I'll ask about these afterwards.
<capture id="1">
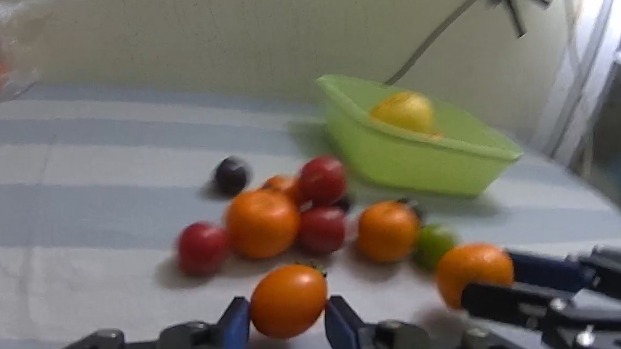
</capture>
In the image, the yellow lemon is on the right.
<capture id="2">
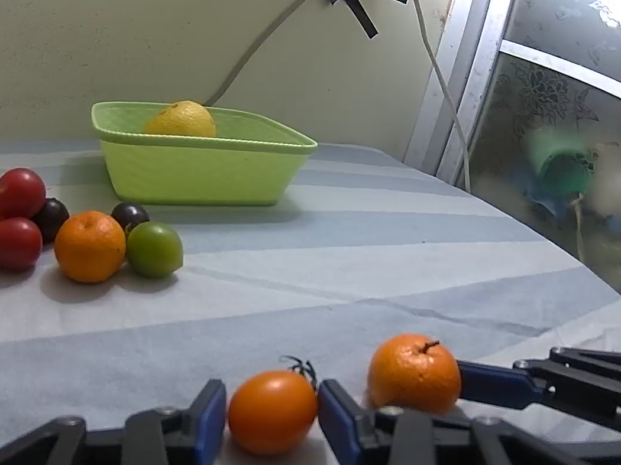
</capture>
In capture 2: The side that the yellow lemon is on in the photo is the left.
